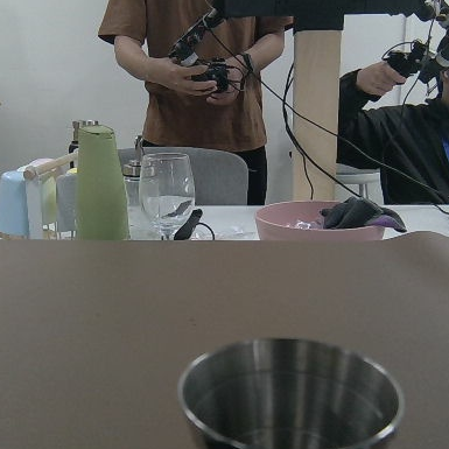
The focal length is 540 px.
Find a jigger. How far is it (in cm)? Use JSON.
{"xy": [293, 418], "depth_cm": 14.0}
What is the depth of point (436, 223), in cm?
115.3
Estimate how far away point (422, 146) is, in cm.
150.8
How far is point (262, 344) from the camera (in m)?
0.139
